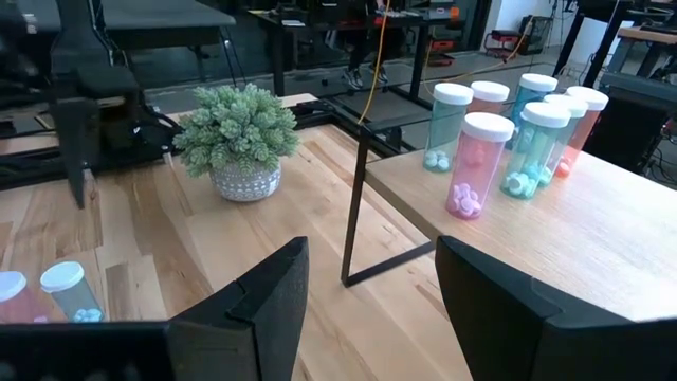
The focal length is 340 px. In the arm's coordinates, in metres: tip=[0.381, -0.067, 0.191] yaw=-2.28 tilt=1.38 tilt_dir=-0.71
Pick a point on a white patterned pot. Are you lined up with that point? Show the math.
White patterned pot: pixel (243, 188)
Going straight down, the gripper lands: below the picture
Gap right in the picture: about -0.136 m
Gap up in the picture: about 0.286 m
Picture right, in the arm's axes = (cos(yaw), sin(yaw)) = (cos(-2.28), sin(-2.28)) = (-0.651, -0.759)
Picture up, in the arm's axes = (-sin(yaw), cos(yaw)) = (0.759, -0.651)
Move = gap right * picture right + gap up * picture up = -0.136 * (-0.651, -0.759) + 0.286 * (0.759, -0.651) = (0.306, -0.083) m
Target = tip + move = (0.381, -0.067) + (0.306, -0.083) = (0.687, -0.150) m
Length of the move = sqrt(0.306^2 + (-0.083)^2) = 0.317 m
Lined up (within 0.02 m)? 0.317 >= 0.02, so no
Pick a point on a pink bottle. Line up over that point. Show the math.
Pink bottle: pixel (488, 128)
Going straight down, the gripper lands: below the picture
Gap right in the picture: about 0.063 m
Gap up in the picture: about 0.085 m
Picture right, in the arm's axes = (cos(yaw), sin(yaw)) = (cos(-2.28), sin(-2.28)) = (-0.651, -0.759)
Picture up, in the arm's axes = (-sin(yaw), cos(yaw)) = (0.759, -0.651)
Move = gap right * picture right + gap up * picture up = 0.063 * (-0.651, -0.759) + 0.085 * (0.759, -0.651) = (0.024, -0.103) m
Target = tip + move = (0.381, -0.067) + (0.024, -0.103) = (0.405, -0.170) m
Length of the move = sqrt(0.024^2 + (-0.103)^2) = 0.106 m
Lined up to begin with (within 0.02 m)? 0.106 >= 0.02, so no
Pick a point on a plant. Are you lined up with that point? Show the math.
Plant: pixel (238, 132)
Going straight down, the gripper lands: below the picture
Gap right in the picture: about -0.130 m
Gap up in the picture: about 0.279 m
Picture right, in the arm's axes = (cos(yaw), sin(yaw)) = (cos(-2.28), sin(-2.28)) = (-0.651, -0.759)
Picture up, in the arm's axes = (-sin(yaw), cos(yaw)) = (0.759, -0.651)
Move = gap right * picture right + gap up * picture up = -0.130 * (-0.651, -0.759) + 0.279 * (0.759, -0.651) = (0.296, -0.083) m
Target = tip + move = (0.381, -0.067) + (0.296, -0.083) = (0.677, -0.150) m
Length of the move = sqrt(0.296^2 + (-0.083)^2) = 0.307 m
Lined up (within 0.02 m)? 0.307 >= 0.02, so no
